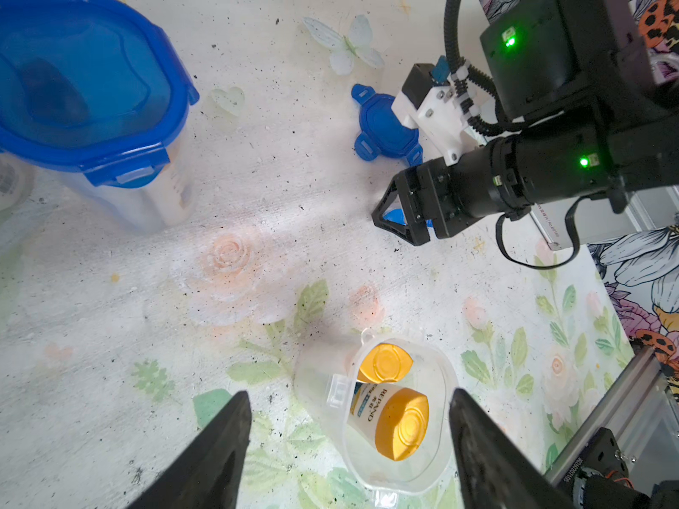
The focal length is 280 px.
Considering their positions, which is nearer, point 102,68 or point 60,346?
point 102,68

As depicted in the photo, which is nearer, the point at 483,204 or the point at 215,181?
the point at 483,204

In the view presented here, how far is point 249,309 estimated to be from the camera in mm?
276

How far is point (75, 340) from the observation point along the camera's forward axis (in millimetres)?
229

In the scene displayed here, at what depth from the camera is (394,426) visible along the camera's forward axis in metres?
0.18

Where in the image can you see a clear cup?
(317, 388)

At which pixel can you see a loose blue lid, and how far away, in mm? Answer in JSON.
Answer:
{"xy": [385, 128], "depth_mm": 371}

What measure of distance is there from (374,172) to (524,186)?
18.9 cm

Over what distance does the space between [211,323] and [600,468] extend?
0.54 m

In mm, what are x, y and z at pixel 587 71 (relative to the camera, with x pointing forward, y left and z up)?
(147, -137, 94)

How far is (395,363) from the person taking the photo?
0.606ft

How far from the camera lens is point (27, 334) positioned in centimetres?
22.0

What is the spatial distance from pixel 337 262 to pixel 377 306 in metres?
0.07

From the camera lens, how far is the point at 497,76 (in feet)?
0.58

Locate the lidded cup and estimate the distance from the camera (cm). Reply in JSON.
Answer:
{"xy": [69, 89], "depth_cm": 13.1}

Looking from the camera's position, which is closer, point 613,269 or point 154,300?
point 154,300

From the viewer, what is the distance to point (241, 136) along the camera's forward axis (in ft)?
1.00

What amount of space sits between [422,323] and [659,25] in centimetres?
52.8

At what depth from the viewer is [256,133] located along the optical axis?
31.3cm

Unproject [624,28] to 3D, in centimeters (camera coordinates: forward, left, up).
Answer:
(14.0, -15.1, 11.2)
